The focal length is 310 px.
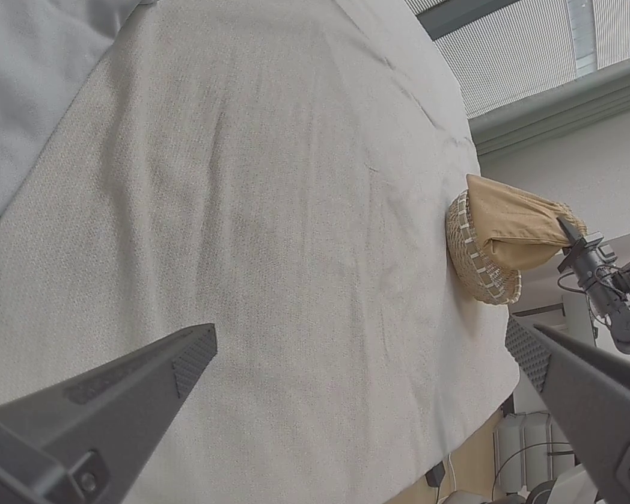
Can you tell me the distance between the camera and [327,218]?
34.9cm

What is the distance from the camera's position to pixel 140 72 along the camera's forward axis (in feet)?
0.641

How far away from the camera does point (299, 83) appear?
0.339 metres

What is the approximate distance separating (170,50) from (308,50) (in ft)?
0.704

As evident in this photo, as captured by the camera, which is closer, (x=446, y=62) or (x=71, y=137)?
(x=71, y=137)

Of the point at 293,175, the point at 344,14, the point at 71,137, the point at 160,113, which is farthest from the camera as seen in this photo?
the point at 344,14

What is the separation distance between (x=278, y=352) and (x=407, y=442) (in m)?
0.256

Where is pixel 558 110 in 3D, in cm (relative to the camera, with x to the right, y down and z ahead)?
(138.7, -73.1, 130.4)

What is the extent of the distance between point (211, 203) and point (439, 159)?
2.059ft

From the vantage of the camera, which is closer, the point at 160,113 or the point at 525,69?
the point at 160,113

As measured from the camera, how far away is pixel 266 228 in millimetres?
282

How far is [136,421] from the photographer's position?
0.066 metres

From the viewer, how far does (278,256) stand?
0.289 metres

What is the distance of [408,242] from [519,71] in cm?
151.1

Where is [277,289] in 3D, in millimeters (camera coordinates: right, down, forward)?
(-33, 34, 282)

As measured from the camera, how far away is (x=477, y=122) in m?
1.556

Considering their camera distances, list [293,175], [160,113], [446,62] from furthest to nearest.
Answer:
[446,62], [293,175], [160,113]

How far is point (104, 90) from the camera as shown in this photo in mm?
177

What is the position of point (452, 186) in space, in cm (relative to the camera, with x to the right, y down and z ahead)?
(36.0, -16.0, 74.9)

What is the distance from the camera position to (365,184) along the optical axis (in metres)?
0.420

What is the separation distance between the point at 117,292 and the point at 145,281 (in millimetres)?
20

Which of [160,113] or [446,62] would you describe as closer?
[160,113]

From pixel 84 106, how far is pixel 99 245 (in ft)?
0.303
